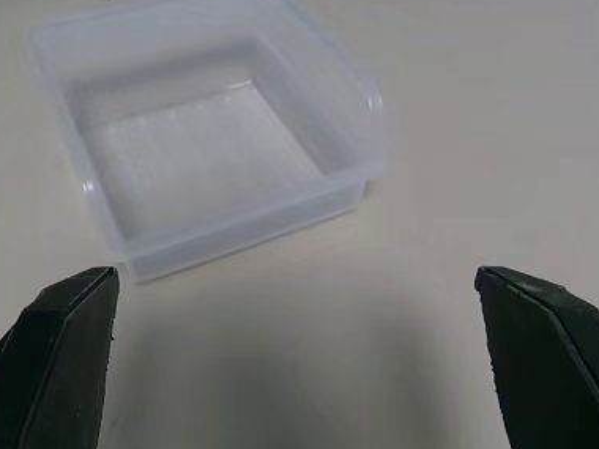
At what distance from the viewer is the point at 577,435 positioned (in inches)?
3.47

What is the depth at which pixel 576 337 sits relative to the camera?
9.5 centimetres

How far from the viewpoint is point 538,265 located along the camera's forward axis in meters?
0.22

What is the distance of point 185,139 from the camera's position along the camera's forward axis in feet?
0.86

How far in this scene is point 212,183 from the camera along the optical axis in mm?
245

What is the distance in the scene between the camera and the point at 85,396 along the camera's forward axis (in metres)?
0.10

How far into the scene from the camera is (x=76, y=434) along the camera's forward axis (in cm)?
9.3

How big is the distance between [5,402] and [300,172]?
18.2 cm

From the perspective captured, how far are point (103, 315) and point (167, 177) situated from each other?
136 mm

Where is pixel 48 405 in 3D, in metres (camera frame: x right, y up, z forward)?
(-0.035, -0.025, 0.082)

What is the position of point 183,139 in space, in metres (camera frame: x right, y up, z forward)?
(-0.049, 0.036, 0.261)

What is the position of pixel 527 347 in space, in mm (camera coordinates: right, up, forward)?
(38, -21, 106)

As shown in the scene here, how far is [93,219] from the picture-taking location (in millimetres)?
227

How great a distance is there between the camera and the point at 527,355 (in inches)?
4.17
